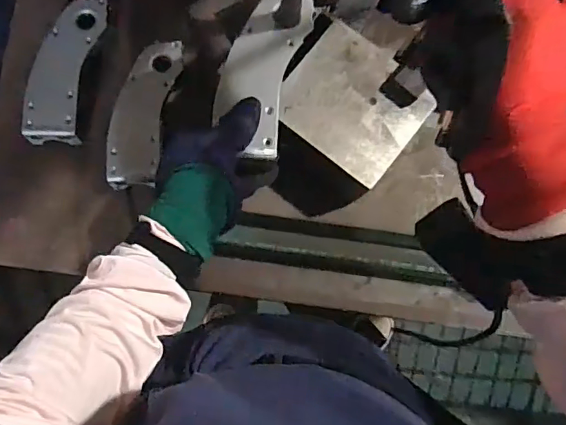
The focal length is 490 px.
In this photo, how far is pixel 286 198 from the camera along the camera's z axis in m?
0.526

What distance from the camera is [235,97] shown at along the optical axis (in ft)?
1.507

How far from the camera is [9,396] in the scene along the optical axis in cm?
29.7

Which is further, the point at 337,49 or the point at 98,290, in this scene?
the point at 337,49

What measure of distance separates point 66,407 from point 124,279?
9.7 centimetres

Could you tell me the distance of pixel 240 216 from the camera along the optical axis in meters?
0.462

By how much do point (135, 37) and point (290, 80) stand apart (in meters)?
0.258

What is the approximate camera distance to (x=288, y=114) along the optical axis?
47.0 centimetres

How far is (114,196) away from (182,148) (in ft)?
0.700

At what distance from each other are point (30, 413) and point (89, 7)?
0.463m

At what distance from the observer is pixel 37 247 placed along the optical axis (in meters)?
0.550

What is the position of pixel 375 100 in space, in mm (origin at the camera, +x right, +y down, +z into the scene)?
(83, -105, 482)

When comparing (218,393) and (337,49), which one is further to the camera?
(337,49)

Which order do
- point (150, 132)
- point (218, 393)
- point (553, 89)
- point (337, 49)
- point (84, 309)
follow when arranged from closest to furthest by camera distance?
point (553, 89)
point (218, 393)
point (84, 309)
point (337, 49)
point (150, 132)

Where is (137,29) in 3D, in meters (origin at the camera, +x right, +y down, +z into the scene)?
(-0.190, -0.233, 0.617)

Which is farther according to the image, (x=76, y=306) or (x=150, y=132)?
(x=150, y=132)

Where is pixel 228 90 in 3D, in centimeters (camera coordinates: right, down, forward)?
(-5.5, -11.3, 45.8)

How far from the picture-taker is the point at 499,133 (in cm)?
24.2

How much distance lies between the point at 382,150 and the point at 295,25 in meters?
0.142

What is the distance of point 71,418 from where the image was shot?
31.8 cm

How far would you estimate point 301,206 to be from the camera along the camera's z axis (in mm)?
530

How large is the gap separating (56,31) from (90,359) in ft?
1.322

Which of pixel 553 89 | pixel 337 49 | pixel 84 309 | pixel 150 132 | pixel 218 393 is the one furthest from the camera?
pixel 150 132
